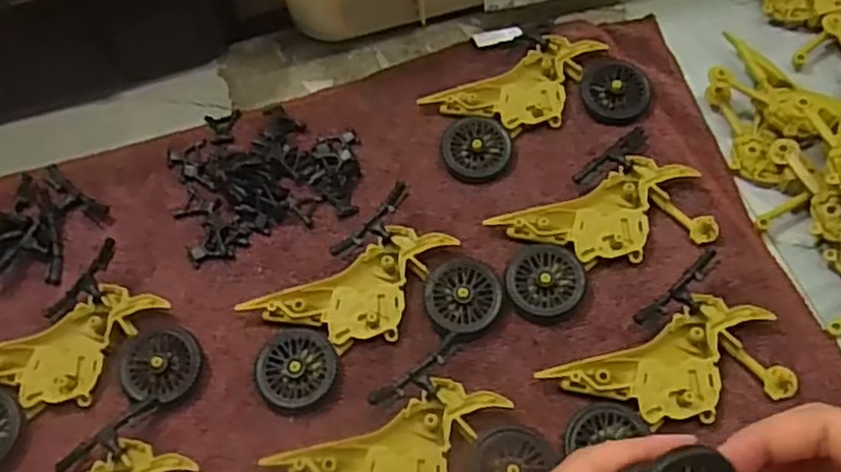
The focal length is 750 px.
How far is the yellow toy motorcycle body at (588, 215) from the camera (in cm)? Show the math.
Edge pixels: (487, 226), (693, 168)
Actual size ≈ 10.5 cm
Size in the image = √((693 - 487)² + (226 - 168)²) = 214 px
Depth = focal length · actual size / size in the image = 750 · 10.5 / 214 = 36.8 cm
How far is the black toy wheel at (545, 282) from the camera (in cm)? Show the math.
Edge pixels: (503, 281), (587, 281)
Actual size ≈ 4.0 cm
Size in the image = 587 - 503 = 84 px
Depth = focal length · actual size / size in the image = 750 · 4.0 / 84 = 35.7 cm
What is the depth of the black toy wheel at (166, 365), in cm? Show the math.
Edge pixels: (119, 365), (202, 365)
Actual size ≈ 3.8 cm
Size in the image = 202 - 119 = 83 px
Depth = focal length · actual size / size in the image = 750 · 3.8 / 83 = 34.3 cm
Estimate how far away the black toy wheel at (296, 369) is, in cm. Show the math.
Edge pixels: (253, 369), (339, 369)
Actual size ≈ 3.9 cm
Size in the image = 339 - 253 = 86 px
Depth = focal length · actual size / size in the image = 750 · 3.9 / 86 = 34.0 cm
